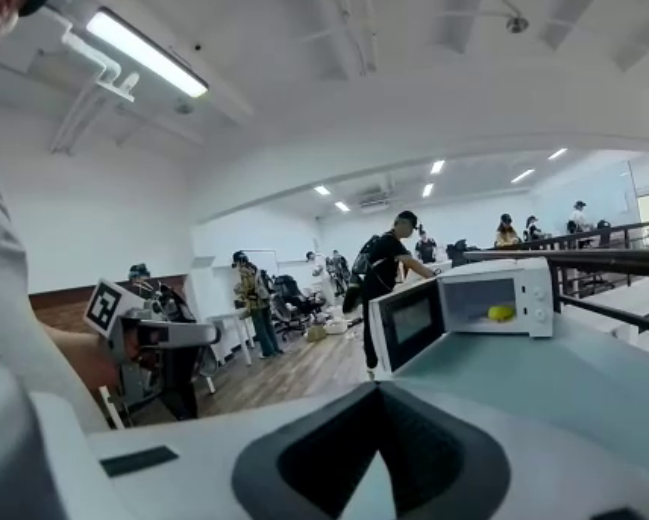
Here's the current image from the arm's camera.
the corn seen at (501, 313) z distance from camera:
0.67 m.
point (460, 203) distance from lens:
4.34 m.
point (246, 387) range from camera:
2.38 m.
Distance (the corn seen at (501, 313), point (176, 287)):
3.53 m.
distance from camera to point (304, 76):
2.40 m.
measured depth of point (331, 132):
2.51 m.
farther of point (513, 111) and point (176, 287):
Point (176, 287).
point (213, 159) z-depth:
3.14 m.
